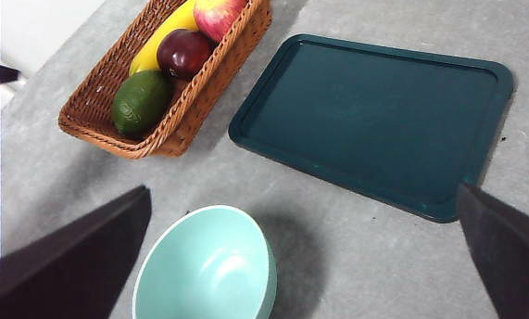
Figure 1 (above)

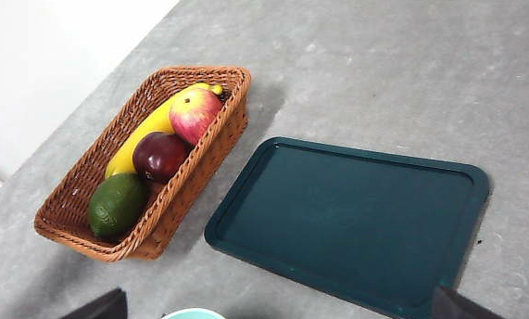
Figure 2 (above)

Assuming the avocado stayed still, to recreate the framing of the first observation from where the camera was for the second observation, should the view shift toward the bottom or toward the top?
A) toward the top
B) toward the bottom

B

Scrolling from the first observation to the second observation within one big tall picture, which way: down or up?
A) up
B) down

A

